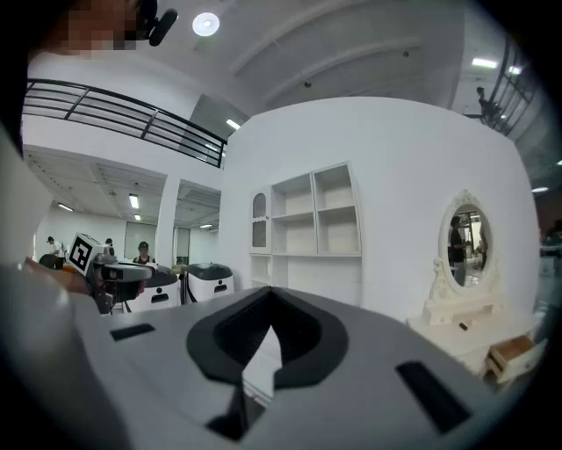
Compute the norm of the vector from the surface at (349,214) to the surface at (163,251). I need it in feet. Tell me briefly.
About 7.3ft apart.
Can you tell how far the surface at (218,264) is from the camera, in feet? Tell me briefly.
5.1ft, roughly.
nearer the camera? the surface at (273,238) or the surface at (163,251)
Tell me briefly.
The surface at (273,238), by the look of it.
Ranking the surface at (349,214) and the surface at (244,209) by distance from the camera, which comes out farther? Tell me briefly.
The surface at (244,209) sits farther back.
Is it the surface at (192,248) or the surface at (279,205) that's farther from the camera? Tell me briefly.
The surface at (192,248) is farther.
